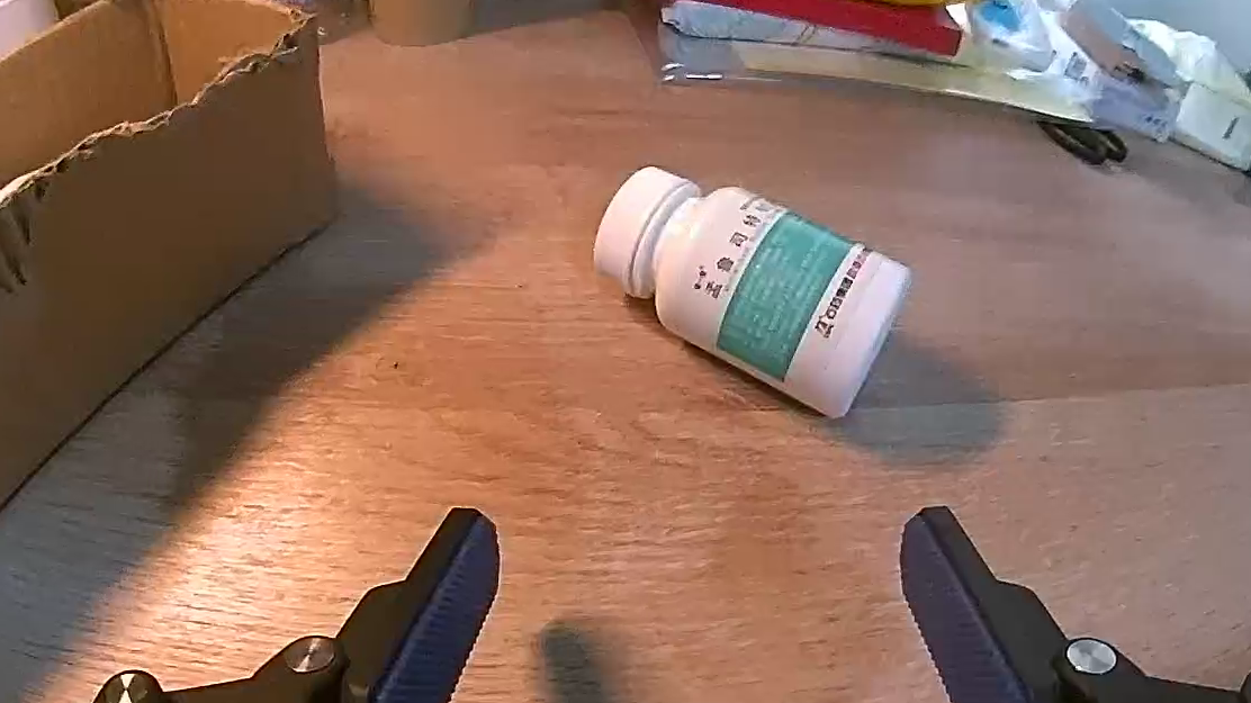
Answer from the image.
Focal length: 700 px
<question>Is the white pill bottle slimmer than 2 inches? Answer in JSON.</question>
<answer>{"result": true}</answer>
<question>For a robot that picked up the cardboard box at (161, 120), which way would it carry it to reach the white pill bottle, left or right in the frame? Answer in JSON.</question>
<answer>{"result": "right"}</answer>
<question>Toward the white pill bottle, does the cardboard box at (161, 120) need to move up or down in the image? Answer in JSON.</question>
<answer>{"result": "down"}</answer>
